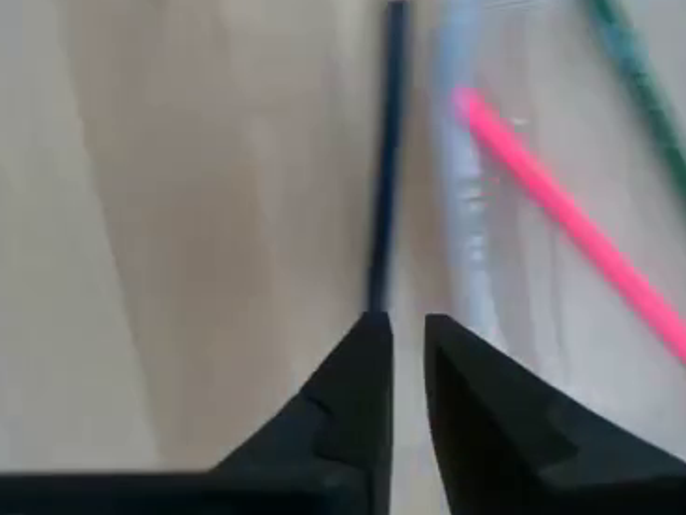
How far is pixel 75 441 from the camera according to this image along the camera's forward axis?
0.203 m

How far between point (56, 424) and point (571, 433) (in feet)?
0.608

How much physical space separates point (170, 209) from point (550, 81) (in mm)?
127

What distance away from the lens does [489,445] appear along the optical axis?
71 mm

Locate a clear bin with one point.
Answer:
(463, 189)

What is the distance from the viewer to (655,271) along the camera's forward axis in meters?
0.201

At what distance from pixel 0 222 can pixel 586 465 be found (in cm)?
18.8

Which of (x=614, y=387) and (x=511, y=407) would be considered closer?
(x=511, y=407)

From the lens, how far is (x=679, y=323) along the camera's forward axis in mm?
204

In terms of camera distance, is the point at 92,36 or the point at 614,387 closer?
the point at 92,36

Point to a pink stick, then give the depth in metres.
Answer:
[606,260], 0.198 metres

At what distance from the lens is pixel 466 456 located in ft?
0.262

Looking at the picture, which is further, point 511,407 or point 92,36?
point 92,36

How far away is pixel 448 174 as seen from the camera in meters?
0.193

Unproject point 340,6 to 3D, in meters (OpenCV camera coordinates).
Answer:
(-0.001, -0.077, 0.183)

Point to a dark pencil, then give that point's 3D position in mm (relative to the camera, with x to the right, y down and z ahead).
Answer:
(388, 152), at (15, -33, 191)

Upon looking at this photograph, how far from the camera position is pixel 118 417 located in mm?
202

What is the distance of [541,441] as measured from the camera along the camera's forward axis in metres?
0.064

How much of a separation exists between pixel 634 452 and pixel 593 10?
0.166 meters

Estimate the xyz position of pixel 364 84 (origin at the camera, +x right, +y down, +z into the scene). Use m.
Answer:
(0.007, -0.054, 0.187)
